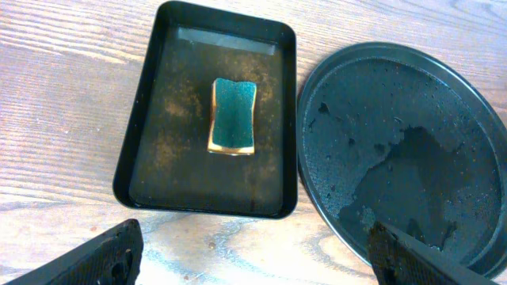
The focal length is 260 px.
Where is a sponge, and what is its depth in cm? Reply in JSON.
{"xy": [233, 96], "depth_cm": 31.3}
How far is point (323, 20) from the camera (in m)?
0.440
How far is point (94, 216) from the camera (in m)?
0.265
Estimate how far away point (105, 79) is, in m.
0.319
